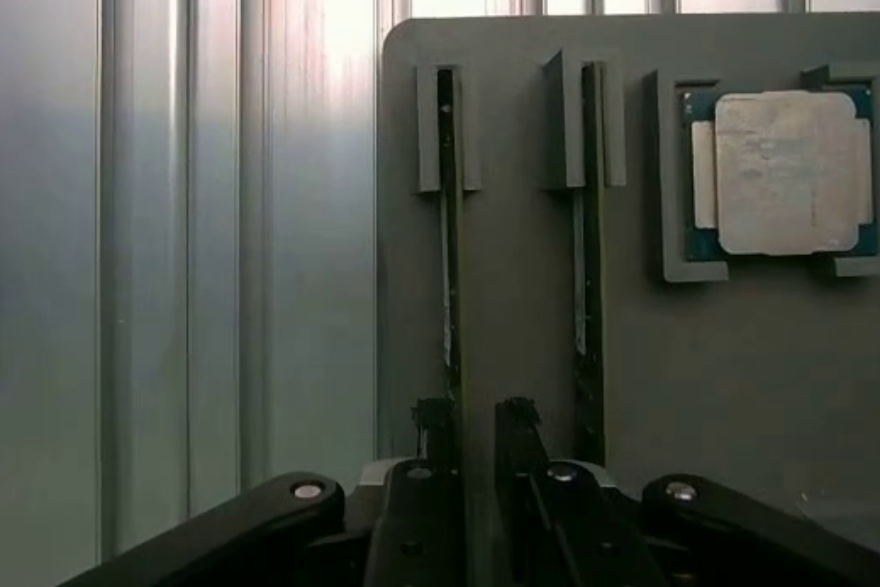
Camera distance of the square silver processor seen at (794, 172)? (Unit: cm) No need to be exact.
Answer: 18
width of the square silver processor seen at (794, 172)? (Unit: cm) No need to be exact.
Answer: 4
